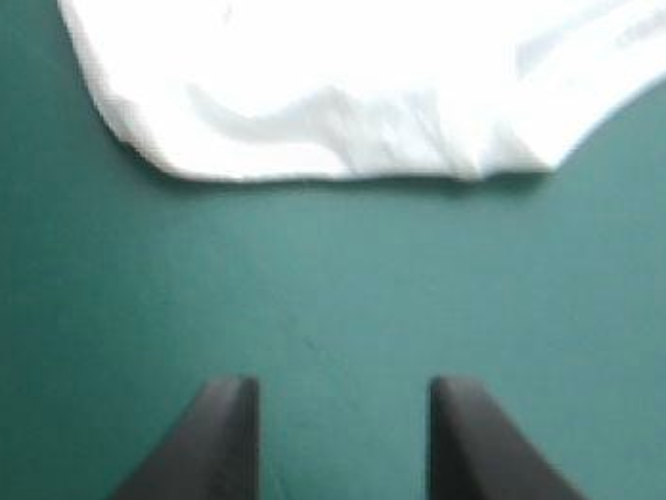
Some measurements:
**Question:** Let me know the depth of the spot at <603, 320>.
**Answer:** roughly 29.3 cm

**Question:** Let me know the depth of the spot at <410, 479>.
**Answer:** roughly 27.9 cm

**Question:** Let me know the depth of the spot at <293, 456>.
**Answer:** roughly 27.9 cm

**Question:** Let me know the depth of the spot at <423, 397>.
**Answer:** roughly 28.4 cm

